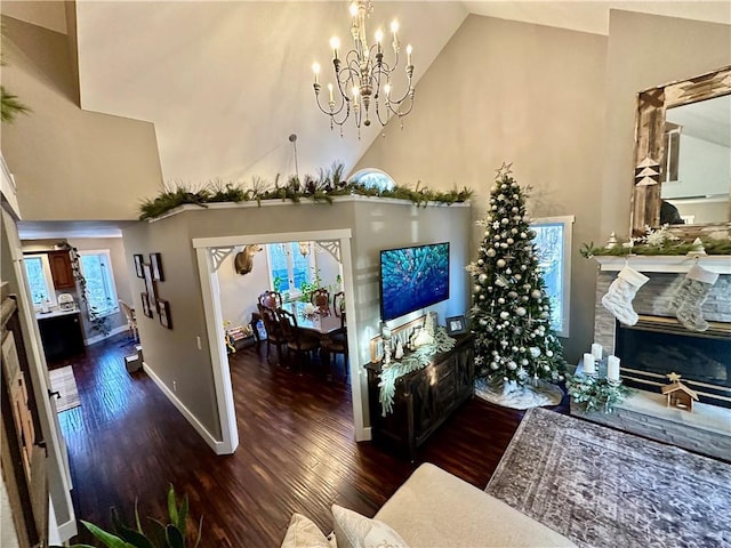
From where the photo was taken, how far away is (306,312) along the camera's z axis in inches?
207

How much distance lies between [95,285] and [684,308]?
10.5 m

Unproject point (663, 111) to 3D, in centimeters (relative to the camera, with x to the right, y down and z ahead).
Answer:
(286, -157, 295)

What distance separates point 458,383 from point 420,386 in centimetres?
85

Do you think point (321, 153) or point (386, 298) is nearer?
point (386, 298)

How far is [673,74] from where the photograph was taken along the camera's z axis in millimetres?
2881

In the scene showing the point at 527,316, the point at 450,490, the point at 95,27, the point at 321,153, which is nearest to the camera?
the point at 450,490

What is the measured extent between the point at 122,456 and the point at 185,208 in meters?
2.69

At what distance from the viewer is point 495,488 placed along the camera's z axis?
2.54 metres

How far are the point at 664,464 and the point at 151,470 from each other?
469 centimetres

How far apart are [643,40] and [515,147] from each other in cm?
151

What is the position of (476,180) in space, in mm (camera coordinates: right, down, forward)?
(1686, -1409, 4648)

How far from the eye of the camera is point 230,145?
431 centimetres

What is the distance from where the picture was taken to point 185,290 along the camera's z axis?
314cm

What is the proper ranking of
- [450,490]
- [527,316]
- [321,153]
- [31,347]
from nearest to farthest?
[450,490] < [31,347] < [527,316] < [321,153]

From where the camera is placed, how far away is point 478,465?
2799mm

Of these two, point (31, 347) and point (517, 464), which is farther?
point (517, 464)

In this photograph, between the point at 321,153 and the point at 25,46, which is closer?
the point at 25,46

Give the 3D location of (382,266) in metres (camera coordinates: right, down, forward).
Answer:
(0.16, -0.07, 3.04)

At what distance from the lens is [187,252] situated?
2865 mm

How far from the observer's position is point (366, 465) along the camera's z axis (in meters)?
2.87

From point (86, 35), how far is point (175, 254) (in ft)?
6.46

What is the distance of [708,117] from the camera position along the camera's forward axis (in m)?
2.78
